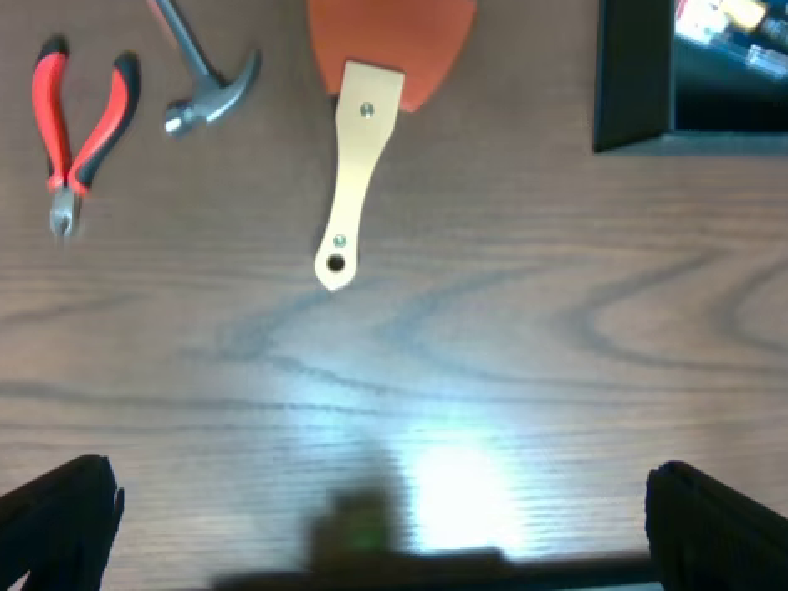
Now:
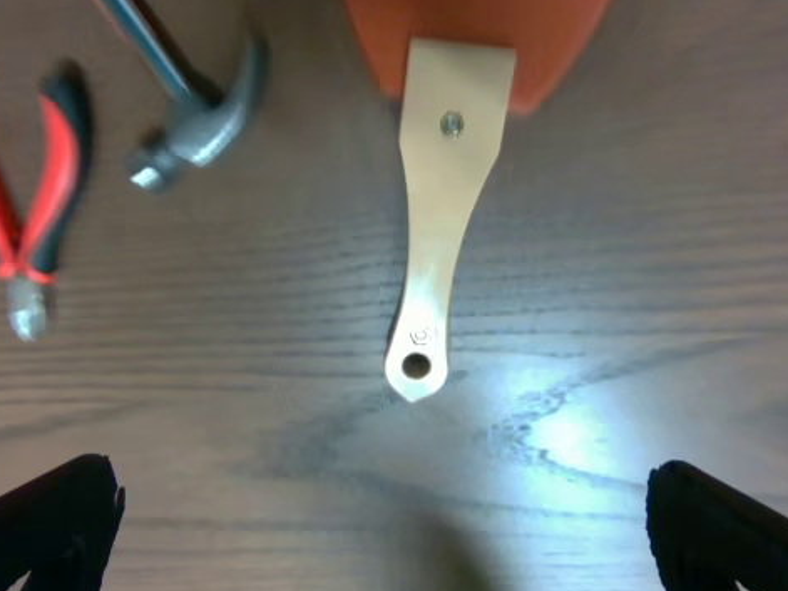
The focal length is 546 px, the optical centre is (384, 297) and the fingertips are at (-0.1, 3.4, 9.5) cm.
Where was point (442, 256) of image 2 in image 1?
[356, 191]
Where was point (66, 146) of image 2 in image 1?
[121, 101]
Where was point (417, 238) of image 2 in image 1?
[341, 178]
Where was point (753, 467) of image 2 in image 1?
[552, 359]
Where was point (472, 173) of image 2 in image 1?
[377, 139]
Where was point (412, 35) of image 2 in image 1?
[347, 59]
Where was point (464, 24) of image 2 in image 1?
[377, 55]
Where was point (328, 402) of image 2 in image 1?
[272, 300]
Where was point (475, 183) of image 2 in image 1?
[379, 146]
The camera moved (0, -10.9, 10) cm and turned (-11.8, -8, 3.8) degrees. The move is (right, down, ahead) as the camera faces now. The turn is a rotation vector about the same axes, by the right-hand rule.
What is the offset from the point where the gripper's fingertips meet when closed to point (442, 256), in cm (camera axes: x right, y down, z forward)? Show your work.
Match in image 1: (356, 191)
Lens distortion: small
With the camera's turn undone = (356, 191) rotated by (11.8, 8, -3.8) degrees = (422, 67)
Parallax in y = 67 - 256 = -189 px
Pixels from centre = 67 - 297 = -230 px
Depth = (focal length * move down - pixels from centre * move ahead) / parallax = (546 * (-10.9) - (-230) * 10) / (-189) = (-5951.4 - (-2300)) / (-189) = -3651.4 / (-189) = 19.3 cm
Right of the camera = (x - centre x) * depth / focal length = (442 - 384) * 19.3 / 546 = 2.1 cm
Down from the camera = (y - centre y) * depth / focal length = (256 - 297) * 19.3 / 546 = -1.4 cm
Offset = (right, down, depth) - fingertips = (2.1, -1.4, 19.3) - (-0.1, 3.4, 9.5) = (2.2, -4.8, 9.8) cm
Between the fingers? no
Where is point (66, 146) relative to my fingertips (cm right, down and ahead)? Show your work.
Match in image 1: (121, 101)
Lens distortion: small
With the camera's turn undone = (121, 101) rotated by (11.8, 8, -3.8) degrees = (173, -4)
Parallax in y = -4 - 146 = -150 px
Pixels from centre = -4 - 297 = -301 px
Depth = (focal length * move down - pixels from centre * move ahead) / parallax = (546 * (-10.9) - (-301) * 10) / (-150) = (-5951.4 - (-3010)) / (-150) = -2941.4 / (-150) = 19.6 cm
Right of the camera: about -11.6 cm
Down from the camera: about -5.5 cm
Offset = (right, down, depth) - fingertips = (-11.6, -5.5, 19.6) - (-0.1, 3.4, 9.5) = (-11.5, -8.9, 10.1) cm
Between the fingers? no
